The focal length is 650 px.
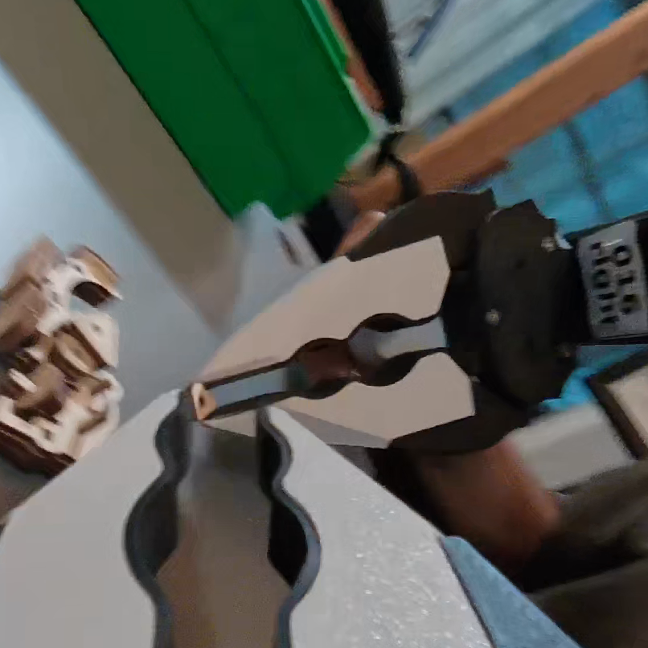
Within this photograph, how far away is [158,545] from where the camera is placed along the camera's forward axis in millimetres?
95

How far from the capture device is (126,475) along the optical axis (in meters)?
0.100

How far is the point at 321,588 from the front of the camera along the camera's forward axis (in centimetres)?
8.0

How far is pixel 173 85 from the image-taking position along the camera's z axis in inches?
15.89

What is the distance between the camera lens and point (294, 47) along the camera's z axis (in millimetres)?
392

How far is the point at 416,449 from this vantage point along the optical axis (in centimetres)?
22.3

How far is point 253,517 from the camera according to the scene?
26.6 cm

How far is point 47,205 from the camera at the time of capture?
245 mm
